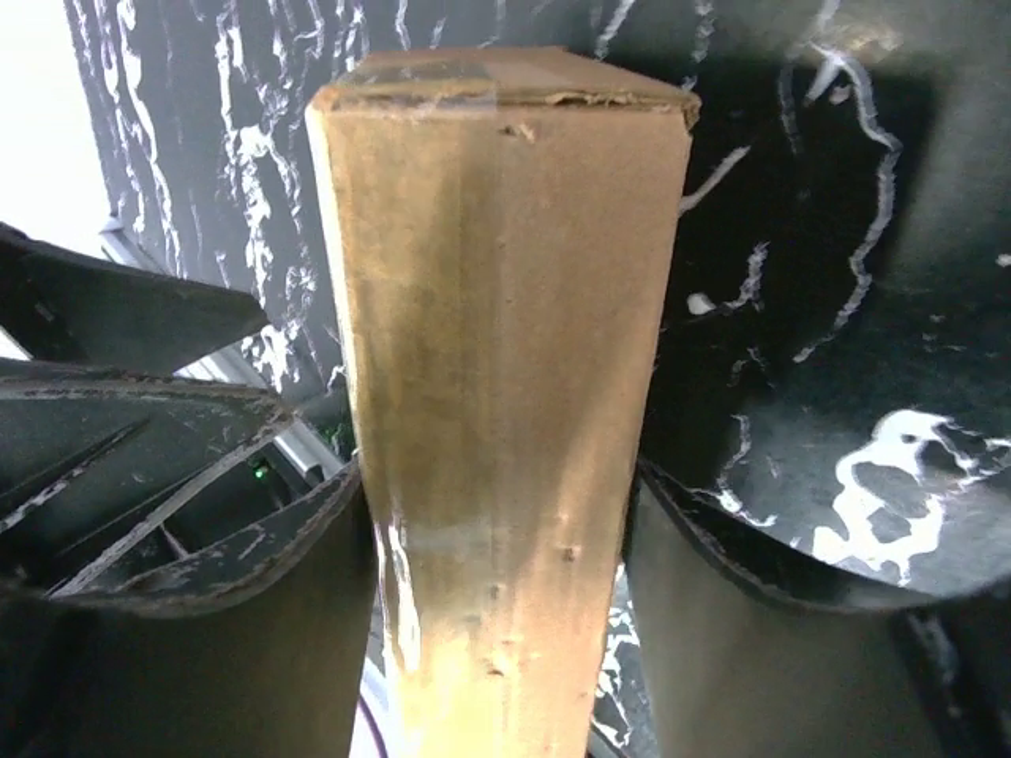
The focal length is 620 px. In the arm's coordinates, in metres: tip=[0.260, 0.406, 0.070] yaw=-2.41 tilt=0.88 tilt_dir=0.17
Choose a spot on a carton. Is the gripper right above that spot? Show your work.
Carton: pixel (499, 185)
Spot straight below the gripper: (640, 392)
Error right in the picture ≈ 0.027 m, ignoring height (the point only appears left of the landing spot because of the viewpoint)
Error up in the picture ≈ 0.069 m
Picture right, in the arm's axes = (cos(yaw), sin(yaw)) = (cos(-2.41), sin(-2.41)) = (-0.744, -0.668)
Picture up, in the arm's axes = (-sin(yaw), cos(yaw)) = (0.668, -0.744)
Move = error right · picture right + error up · picture up = 0.027 · (-0.744, -0.668) + 0.069 · (0.668, -0.744) = (0.026, -0.069) m
New position = tip + move = (0.260, 0.406) + (0.026, -0.069) = (0.286, 0.337) m
Length of the move = √(0.026² + (-0.069)²) = 0.074 m
Lined up (within 0.02 m)? 0.074 ≥ 0.02, so no
